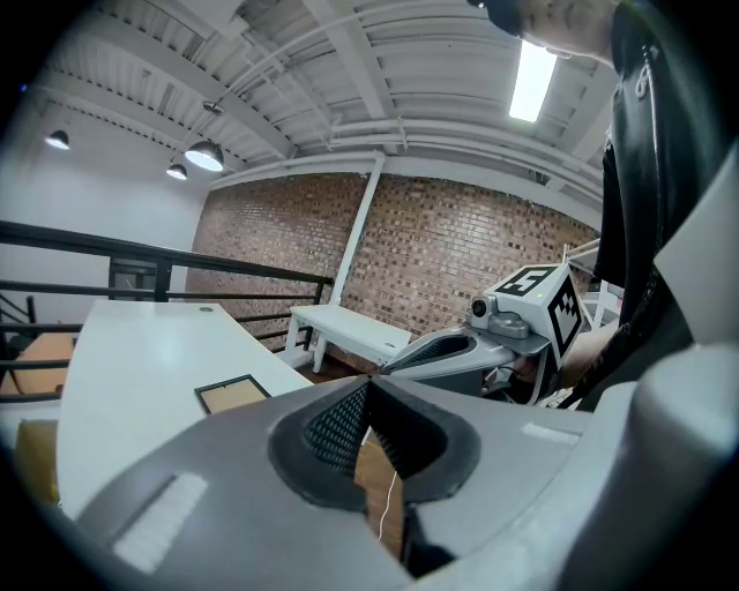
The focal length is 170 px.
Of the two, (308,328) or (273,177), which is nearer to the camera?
(308,328)

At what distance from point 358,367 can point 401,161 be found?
97.19 inches

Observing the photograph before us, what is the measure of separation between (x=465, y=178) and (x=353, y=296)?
178.1 cm

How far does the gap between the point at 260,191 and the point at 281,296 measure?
2661 millimetres

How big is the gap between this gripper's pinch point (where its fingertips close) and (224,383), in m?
0.452

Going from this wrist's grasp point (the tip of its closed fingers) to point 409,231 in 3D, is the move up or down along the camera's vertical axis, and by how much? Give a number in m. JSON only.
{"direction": "up", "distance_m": 0.705}

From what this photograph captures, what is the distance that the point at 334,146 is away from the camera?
1.757 m

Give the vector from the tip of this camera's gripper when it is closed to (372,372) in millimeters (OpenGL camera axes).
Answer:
(24, -833, -1734)

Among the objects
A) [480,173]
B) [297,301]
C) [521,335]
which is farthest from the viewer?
[297,301]

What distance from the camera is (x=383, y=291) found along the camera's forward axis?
183.4cm

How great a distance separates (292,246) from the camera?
2.302m

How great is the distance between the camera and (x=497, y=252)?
1.451m

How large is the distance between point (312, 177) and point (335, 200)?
0.685 m

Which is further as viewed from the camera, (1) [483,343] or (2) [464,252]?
(2) [464,252]

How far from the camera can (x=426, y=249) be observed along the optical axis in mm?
1699

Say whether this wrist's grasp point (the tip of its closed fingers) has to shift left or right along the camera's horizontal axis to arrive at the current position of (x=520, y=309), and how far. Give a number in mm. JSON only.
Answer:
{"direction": "right", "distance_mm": 118}

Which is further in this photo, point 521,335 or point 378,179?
point 378,179

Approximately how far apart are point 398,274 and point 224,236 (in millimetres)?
3798

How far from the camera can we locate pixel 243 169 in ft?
10.147

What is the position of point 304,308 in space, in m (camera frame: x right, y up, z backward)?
(-0.481, -0.117, -1.240)

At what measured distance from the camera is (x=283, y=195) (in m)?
2.447

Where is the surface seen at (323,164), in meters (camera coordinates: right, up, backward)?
(-0.656, 1.854, -2.142)

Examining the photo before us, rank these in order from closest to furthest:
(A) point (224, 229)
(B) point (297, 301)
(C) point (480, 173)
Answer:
1. (C) point (480, 173)
2. (B) point (297, 301)
3. (A) point (224, 229)

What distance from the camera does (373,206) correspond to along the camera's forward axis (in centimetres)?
191.2

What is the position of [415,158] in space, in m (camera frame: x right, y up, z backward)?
(0.528, 1.558, -1.697)

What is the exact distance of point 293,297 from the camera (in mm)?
1560

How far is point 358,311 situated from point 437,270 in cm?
93.5
